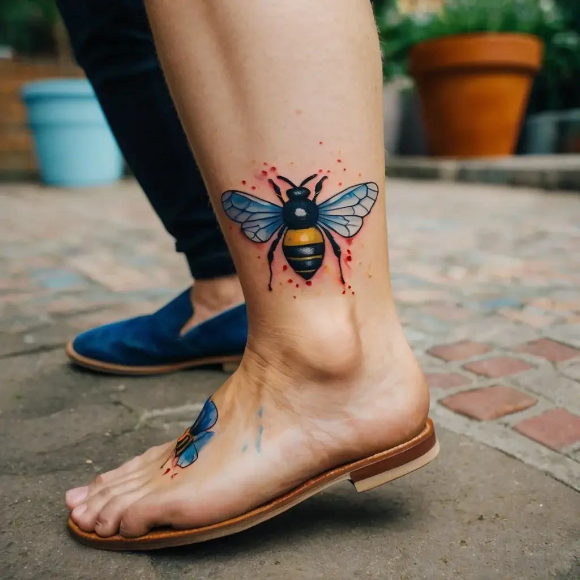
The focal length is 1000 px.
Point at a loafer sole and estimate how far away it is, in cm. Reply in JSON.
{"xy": [150, 370], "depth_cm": 92.1}
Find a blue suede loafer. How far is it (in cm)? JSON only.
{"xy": [163, 341], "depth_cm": 91.1}
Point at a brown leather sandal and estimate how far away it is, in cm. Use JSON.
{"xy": [265, 511], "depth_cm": 67.9}
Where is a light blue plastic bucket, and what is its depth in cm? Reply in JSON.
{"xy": [71, 133], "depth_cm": 267.5}
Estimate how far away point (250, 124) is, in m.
0.66
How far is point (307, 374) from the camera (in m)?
0.69
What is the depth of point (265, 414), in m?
0.69
